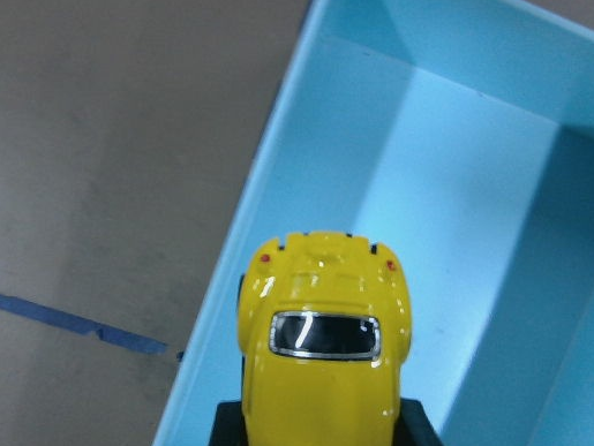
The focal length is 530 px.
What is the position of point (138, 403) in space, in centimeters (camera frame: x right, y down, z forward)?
(-9.6, 11.1, 32.1)

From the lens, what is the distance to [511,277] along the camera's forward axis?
0.33 meters

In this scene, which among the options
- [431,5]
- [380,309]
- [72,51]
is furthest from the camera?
[72,51]

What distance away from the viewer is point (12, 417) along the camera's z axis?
12.40 inches

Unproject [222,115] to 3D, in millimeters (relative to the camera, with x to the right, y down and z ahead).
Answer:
(-43, -62, 307)

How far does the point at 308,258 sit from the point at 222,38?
19.9 centimetres

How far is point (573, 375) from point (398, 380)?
9.61 inches

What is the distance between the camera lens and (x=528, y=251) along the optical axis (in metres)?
0.33

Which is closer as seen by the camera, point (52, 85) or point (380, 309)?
point (380, 309)

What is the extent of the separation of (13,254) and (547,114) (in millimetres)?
323

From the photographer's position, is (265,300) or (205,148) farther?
(205,148)

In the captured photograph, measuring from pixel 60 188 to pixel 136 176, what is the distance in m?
0.04

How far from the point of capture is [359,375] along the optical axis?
13.7 cm

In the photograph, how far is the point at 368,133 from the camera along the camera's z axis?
0.31 meters

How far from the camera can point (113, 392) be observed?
1.046ft

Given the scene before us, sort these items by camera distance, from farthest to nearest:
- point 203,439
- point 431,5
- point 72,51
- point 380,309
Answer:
1. point 203,439
2. point 72,51
3. point 431,5
4. point 380,309

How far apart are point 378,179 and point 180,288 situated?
13.5 centimetres

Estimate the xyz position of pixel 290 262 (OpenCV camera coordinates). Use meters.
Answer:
(-0.002, 0.011, 0.147)

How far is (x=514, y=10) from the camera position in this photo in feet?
0.74

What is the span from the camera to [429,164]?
12.59 inches

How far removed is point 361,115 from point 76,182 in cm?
16.9

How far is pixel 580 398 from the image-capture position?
324 millimetres
